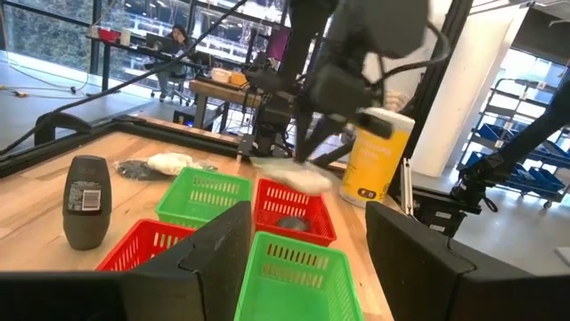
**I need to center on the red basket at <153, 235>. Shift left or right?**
From what I can see, left.

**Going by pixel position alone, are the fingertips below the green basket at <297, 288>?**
No.

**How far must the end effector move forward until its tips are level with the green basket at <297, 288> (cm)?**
18.4 cm.

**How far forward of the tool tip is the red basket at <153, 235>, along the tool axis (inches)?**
It's 6.7 in.

